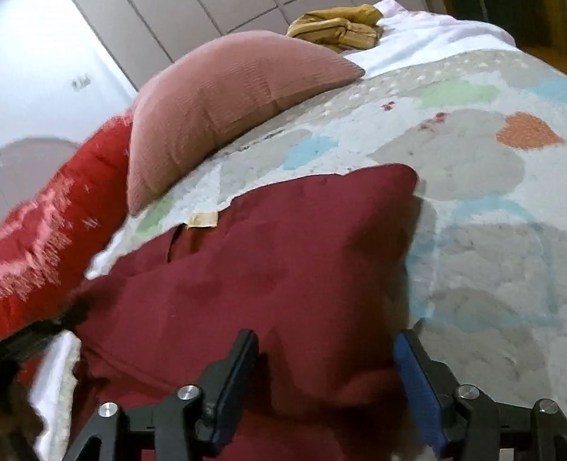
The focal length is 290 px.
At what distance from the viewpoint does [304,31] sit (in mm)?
556

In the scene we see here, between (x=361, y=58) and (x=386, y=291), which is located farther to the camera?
(x=361, y=58)

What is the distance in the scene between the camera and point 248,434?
11.2 centimetres

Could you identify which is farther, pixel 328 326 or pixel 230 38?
pixel 230 38

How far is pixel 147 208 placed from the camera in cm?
42.1

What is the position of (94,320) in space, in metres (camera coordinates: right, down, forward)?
(-0.217, 0.092, 0.262)

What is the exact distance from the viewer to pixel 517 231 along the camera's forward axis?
124 millimetres

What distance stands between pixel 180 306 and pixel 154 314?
0.036m

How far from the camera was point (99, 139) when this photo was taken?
57.6 cm

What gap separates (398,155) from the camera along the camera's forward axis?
0.217 metres

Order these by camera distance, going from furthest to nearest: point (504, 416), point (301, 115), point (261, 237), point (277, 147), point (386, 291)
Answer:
point (301, 115) → point (277, 147) → point (261, 237) → point (386, 291) → point (504, 416)

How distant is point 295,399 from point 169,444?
0.222 ft

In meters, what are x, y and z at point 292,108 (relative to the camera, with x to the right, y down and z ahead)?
(0.010, -0.188, 0.419)

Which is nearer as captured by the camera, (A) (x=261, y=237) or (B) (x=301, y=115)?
(A) (x=261, y=237)

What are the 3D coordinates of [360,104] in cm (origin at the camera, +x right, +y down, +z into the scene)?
(9.1, -15.8, 32.7)

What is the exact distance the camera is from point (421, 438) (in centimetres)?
9.1

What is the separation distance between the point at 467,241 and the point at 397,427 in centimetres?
10.7

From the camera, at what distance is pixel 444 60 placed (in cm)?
32.6

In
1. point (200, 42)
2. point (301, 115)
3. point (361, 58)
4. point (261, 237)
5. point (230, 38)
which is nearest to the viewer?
point (261, 237)

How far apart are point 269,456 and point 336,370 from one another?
0.055 m

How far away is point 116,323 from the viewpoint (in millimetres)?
243

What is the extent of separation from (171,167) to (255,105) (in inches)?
5.98

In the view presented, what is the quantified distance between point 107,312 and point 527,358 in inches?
13.91
